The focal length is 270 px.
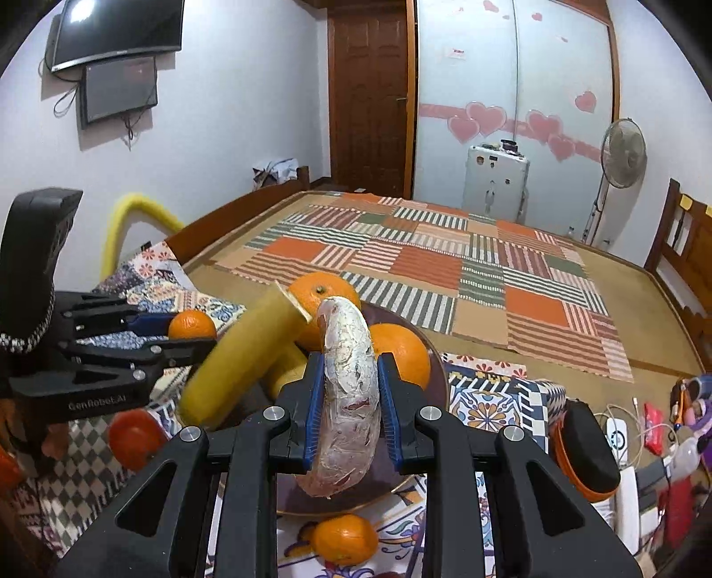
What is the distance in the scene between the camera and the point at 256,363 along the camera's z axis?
150 millimetres

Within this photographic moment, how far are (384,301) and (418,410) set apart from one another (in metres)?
0.527

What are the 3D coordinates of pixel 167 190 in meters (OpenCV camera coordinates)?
(-0.949, -0.554, 1.153)

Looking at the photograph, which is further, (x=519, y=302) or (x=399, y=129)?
(x=399, y=129)

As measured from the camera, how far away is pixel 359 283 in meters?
0.655

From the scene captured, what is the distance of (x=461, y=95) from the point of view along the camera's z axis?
137.3 centimetres

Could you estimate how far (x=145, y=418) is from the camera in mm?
134

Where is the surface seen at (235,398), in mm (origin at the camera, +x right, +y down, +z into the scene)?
(-69, 64, 152)

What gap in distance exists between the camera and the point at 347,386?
105mm

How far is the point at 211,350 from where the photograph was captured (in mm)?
164

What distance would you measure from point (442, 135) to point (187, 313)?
1.977 meters

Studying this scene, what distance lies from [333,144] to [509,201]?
1.869m

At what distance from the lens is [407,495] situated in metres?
0.137

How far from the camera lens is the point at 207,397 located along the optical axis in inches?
5.59

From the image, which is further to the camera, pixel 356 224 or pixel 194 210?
pixel 194 210

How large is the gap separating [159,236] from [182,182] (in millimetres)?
330

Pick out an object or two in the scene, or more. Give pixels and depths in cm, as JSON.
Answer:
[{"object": "pomelo wedge", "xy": [349, 400], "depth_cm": 10.2}]

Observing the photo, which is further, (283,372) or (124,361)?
(283,372)
